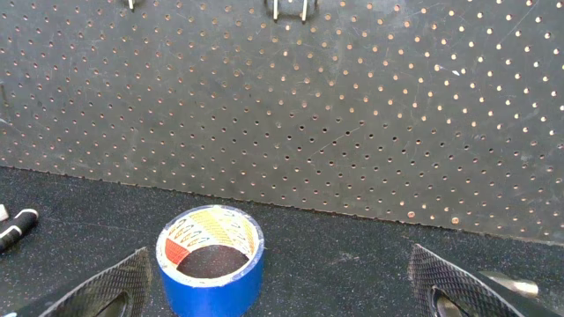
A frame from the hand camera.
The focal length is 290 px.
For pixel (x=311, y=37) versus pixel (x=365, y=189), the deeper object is pixel (x=365, y=189).
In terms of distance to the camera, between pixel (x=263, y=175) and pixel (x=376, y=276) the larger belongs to pixel (x=263, y=175).
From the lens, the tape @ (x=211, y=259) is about 29.2 centimeters away.
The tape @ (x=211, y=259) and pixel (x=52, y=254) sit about 15.4 centimeters from each other.
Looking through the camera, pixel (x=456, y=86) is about 28.4 centimeters away.
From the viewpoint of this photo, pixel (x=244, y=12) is 28.9 centimeters away.
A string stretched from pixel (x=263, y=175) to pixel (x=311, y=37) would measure 16.4 centimeters.
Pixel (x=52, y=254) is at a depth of 28.1 centimeters.
